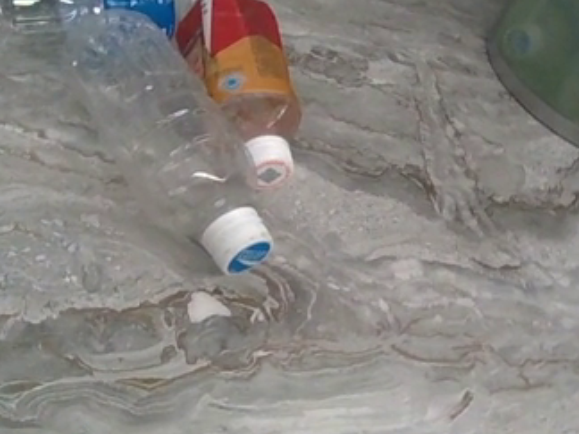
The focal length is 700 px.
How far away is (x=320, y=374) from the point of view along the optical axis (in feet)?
1.184

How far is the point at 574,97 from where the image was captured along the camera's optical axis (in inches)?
22.60

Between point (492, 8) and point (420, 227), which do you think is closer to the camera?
point (420, 227)

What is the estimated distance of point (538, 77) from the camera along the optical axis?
590 millimetres

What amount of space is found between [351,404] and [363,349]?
0.116 ft

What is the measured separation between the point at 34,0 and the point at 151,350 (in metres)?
0.200

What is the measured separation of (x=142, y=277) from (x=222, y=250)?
0.155ft

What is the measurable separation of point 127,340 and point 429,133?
295 mm

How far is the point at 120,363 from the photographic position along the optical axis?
33.1 cm

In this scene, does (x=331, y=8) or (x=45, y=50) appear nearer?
(x=45, y=50)

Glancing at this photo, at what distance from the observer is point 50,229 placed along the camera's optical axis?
0.367 metres

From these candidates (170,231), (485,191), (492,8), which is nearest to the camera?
(170,231)

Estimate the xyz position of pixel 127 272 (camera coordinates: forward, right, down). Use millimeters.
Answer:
(365, -80, 28)

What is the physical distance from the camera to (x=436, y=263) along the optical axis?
442 mm

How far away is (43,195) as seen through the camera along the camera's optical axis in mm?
380

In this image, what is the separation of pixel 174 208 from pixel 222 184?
26 mm

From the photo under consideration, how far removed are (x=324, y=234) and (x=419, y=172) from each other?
0.362 feet

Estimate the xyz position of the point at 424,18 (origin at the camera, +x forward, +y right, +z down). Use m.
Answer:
(0.655, 0.128, -0.188)

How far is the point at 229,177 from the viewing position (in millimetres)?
357

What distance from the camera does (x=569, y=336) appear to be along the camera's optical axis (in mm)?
438

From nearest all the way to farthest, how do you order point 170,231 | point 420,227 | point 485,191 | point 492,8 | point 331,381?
point 331,381 < point 170,231 < point 420,227 < point 485,191 < point 492,8

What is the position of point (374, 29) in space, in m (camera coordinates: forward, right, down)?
(0.609, 0.074, -0.164)

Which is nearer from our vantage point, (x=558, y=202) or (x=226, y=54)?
(x=226, y=54)
